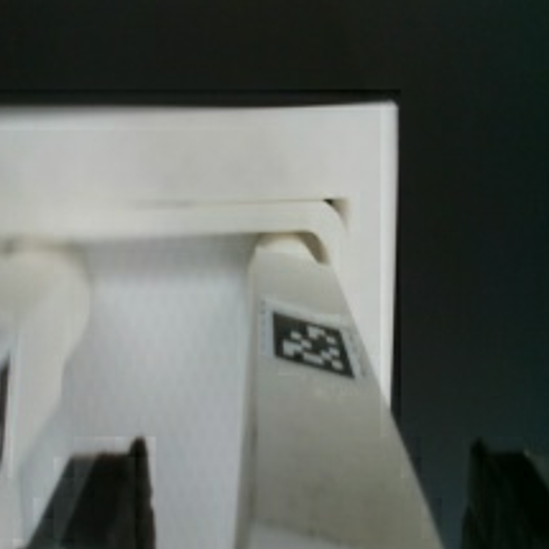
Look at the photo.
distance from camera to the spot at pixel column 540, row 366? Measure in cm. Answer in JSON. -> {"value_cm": 21.5}
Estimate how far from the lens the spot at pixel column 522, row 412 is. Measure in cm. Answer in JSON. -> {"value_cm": 21.7}
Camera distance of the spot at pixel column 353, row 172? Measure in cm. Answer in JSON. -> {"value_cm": 16.3}
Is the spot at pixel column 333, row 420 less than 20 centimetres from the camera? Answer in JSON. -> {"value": true}
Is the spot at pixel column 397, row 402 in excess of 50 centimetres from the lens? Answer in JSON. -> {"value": false}
